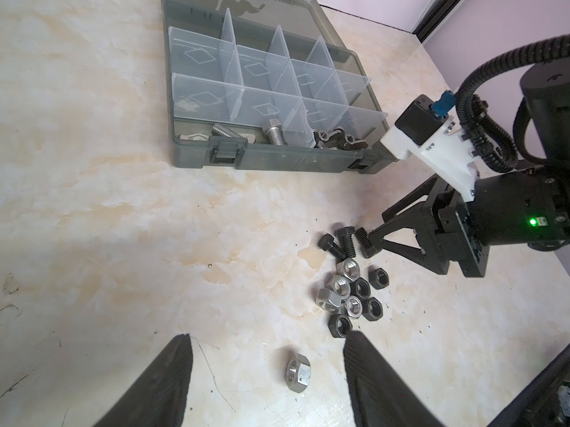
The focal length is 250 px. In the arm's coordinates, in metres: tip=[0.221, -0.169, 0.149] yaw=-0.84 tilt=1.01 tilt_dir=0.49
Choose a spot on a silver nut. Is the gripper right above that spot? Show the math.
Silver nut: at (298, 371)
Spot straight below the gripper: (204, 352)
Gap right in the image ≈ 0.077 m
Gap up in the image ≈ -0.014 m
Image right, in the arm's axes = (cos(yaw), sin(yaw)) = (cos(-0.84), sin(-0.84)) = (0.667, -0.745)
Image up, in the arm's axes = (-sin(yaw), cos(yaw)) = (0.745, 0.667)
Move = gap right × image right + gap up × image up = 0.077 × (0.667, -0.745) + (-0.014) × (0.745, 0.667) = (0.041, -0.067) m
New position = tip + move = (0.221, -0.169) + (0.041, -0.067) = (0.262, -0.236) m
Distance to move = √(0.041² + (-0.067)²) = 0.079 m
Lined up (within 0.02 m)? 0.079 ≥ 0.02, so no
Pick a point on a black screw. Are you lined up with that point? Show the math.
Black screw: at (326, 243)
Spot straight below the gripper: (204, 352)
Gap right in the image ≈ 0.122 m
Gap up in the image ≈ 0.100 m
Image right, in the arm's axes = (cos(yaw), sin(yaw)) = (cos(-0.84), sin(-0.84)) = (0.667, -0.745)
Image up, in the arm's axes = (-sin(yaw), cos(yaw)) = (0.745, 0.667)
Move = gap right × image right + gap up × image up = 0.122 × (0.667, -0.745) + 0.100 × (0.745, 0.667) = (0.156, -0.024) m
New position = tip + move = (0.221, -0.169) + (0.156, -0.024) = (0.377, -0.193) m
Distance to move = √(0.156² + (-0.024)²) = 0.158 m
Lined up (within 0.02 m)? 0.158 ≥ 0.02, so no
